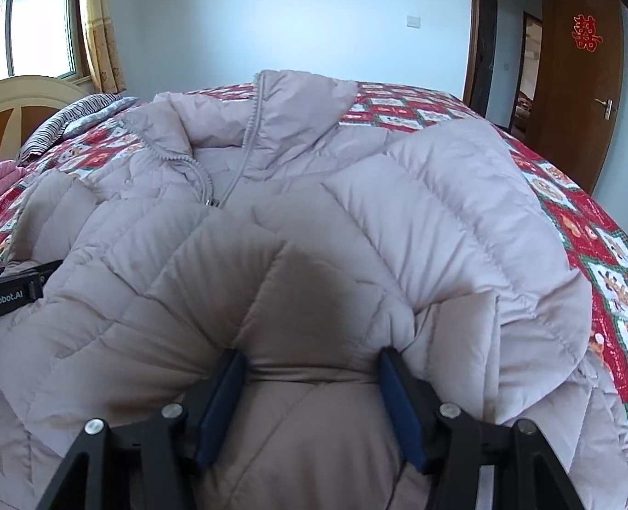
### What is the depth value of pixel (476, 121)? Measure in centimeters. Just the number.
15.9

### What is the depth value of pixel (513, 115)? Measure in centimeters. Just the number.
287.9

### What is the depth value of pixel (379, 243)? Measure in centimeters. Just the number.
12.7

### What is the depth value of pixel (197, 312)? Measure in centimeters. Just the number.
10.7

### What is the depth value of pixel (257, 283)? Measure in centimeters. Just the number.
11.5

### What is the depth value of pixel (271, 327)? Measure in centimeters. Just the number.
10.6

